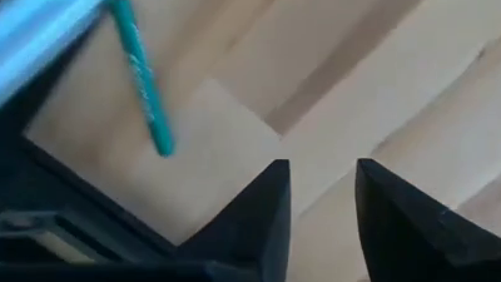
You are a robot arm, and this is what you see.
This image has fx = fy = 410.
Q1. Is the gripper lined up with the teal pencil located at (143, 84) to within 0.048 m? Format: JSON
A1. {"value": false}

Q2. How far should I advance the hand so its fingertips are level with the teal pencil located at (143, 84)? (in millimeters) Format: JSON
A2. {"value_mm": 99}

